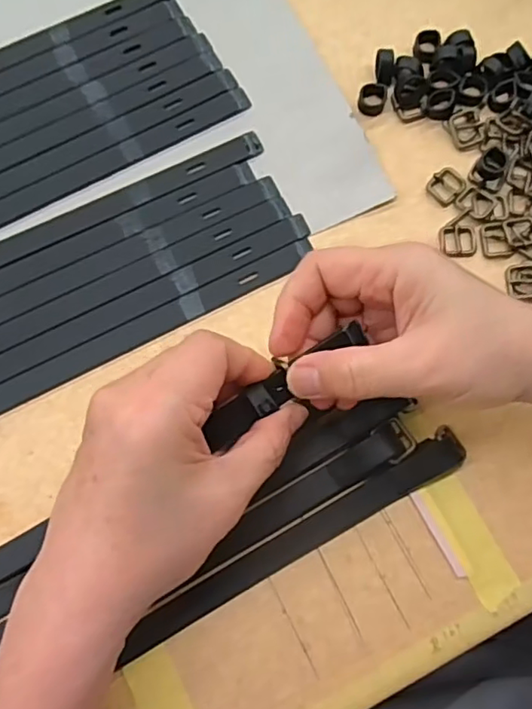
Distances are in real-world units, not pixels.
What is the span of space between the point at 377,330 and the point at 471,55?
0.21 metres

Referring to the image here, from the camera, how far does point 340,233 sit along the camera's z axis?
362mm

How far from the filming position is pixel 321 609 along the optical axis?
0.31 metres

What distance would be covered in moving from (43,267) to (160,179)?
0.09 metres

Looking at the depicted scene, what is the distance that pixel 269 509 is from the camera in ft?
1.05

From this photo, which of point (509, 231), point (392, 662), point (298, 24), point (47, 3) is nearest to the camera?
point (392, 662)

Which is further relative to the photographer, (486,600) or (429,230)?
(429,230)

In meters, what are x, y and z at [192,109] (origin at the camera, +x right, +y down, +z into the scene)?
(-0.046, -0.156, 0.379)

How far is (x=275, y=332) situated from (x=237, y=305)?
0.09 m

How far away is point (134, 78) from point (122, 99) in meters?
0.02

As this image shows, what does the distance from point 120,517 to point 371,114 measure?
294mm

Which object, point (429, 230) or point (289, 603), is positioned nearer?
point (289, 603)

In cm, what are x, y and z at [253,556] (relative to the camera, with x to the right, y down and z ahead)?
(-0.6, 10.7, 31.6)

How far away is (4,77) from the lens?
0.39 meters

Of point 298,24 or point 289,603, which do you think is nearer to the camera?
point 289,603

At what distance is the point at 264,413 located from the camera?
271mm

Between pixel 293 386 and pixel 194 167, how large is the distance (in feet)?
0.57

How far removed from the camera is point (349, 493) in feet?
1.04

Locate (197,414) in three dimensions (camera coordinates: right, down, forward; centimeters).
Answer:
(-2.7, 2.4, 23.4)

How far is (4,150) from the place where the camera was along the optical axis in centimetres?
37.9

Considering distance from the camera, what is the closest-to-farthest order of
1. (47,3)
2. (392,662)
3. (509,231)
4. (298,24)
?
(392,662) → (509,231) → (298,24) → (47,3)

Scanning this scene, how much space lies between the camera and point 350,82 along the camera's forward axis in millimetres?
382

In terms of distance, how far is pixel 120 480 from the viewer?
0.23 meters
